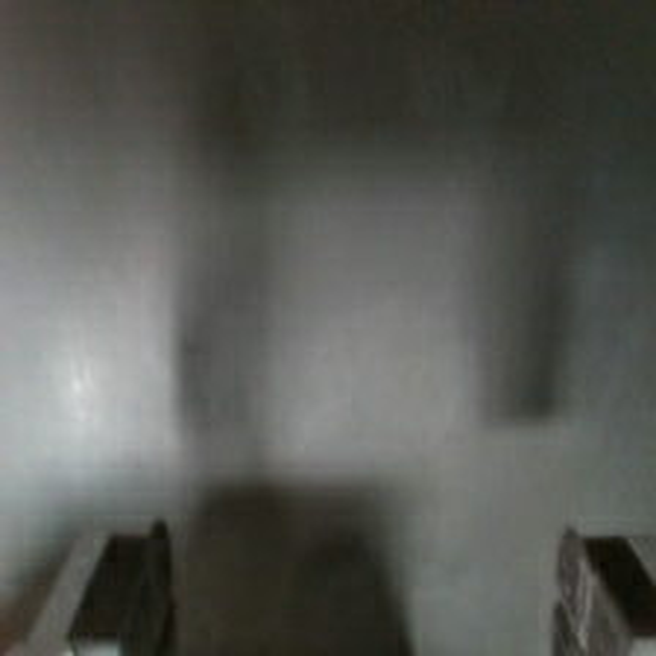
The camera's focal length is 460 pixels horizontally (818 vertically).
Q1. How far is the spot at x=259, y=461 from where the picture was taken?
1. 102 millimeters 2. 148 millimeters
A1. 1. 102 millimeters

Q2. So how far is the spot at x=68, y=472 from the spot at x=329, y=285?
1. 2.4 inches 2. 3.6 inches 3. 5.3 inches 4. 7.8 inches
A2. 1. 2.4 inches

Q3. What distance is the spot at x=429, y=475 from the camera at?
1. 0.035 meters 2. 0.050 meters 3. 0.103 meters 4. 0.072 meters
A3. 3. 0.103 meters

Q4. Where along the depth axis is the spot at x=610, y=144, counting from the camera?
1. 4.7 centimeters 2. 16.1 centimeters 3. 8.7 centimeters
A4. 3. 8.7 centimeters

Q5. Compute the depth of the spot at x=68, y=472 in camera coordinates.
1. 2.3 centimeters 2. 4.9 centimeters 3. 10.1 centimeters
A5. 3. 10.1 centimeters

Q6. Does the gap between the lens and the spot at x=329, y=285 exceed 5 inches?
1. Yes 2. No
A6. 2. No

